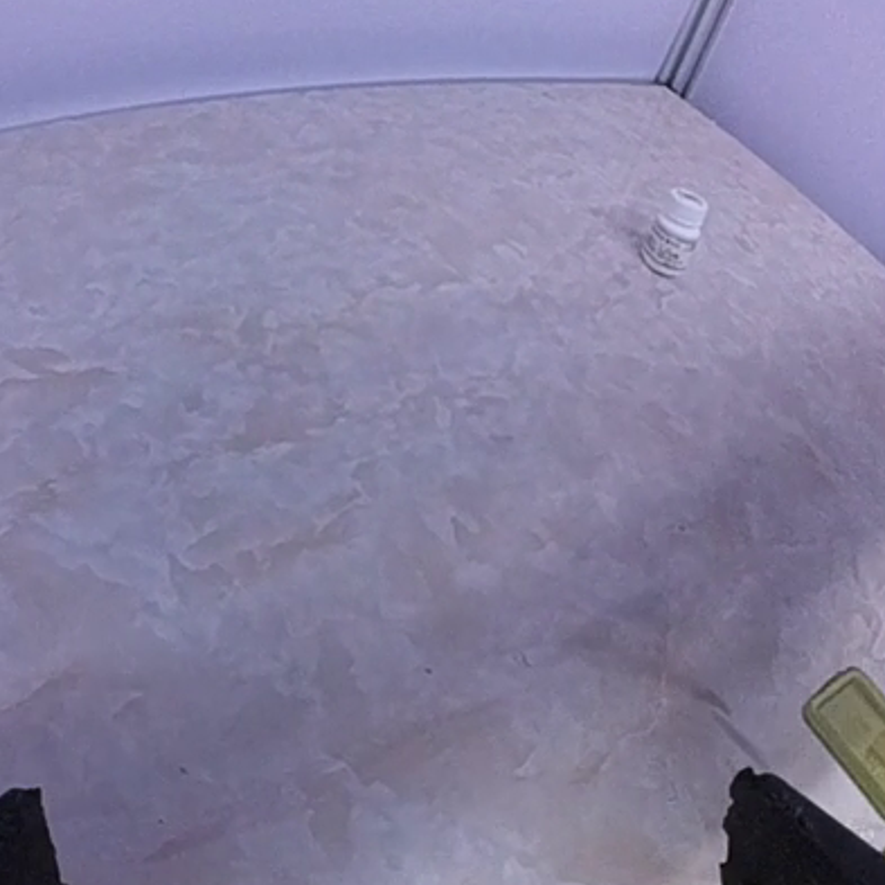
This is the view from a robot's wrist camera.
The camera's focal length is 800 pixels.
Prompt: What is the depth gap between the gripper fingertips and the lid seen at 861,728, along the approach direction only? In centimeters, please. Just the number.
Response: 5.3

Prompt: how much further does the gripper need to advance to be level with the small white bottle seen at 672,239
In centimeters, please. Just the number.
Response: 39.9

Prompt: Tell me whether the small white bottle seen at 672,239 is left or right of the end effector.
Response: right

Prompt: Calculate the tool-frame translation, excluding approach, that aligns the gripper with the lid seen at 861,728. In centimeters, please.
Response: right 11.8; down 4.8

